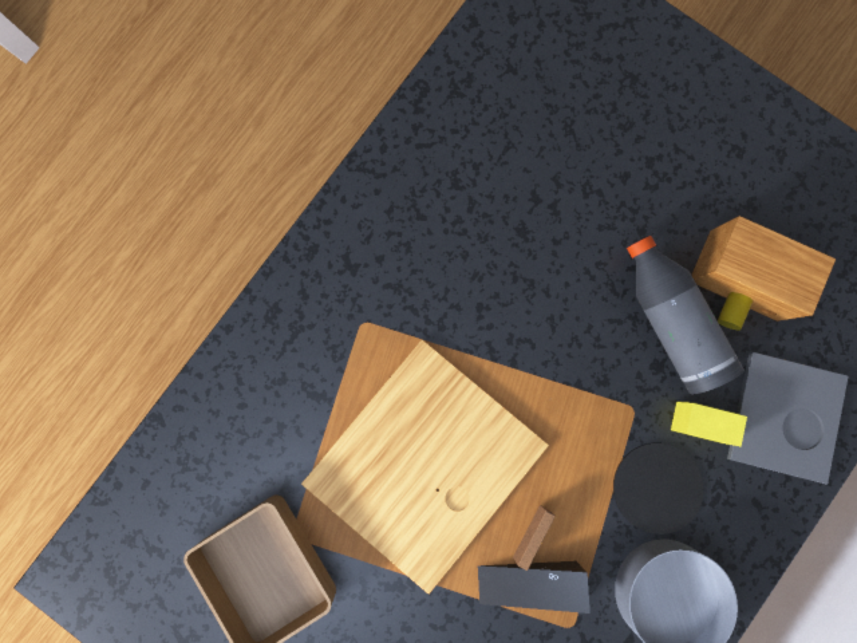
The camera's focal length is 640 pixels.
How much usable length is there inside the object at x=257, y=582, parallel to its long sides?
around 130 mm
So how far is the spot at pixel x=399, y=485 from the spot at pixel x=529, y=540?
around 158 mm
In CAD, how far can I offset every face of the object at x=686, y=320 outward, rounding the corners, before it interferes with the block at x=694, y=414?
around 11 mm
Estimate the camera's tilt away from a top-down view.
around 5°
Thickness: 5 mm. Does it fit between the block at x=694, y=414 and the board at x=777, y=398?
yes
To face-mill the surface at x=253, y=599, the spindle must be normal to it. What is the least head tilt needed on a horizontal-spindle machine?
around 90°
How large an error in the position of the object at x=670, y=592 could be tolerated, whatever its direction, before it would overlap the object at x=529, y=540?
around 102 mm
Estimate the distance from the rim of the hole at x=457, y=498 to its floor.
around 4 mm
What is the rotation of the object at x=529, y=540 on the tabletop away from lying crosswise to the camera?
around 61°
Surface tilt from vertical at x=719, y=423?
around 90°
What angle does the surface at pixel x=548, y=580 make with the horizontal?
around 22°
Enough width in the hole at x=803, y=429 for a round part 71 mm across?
no
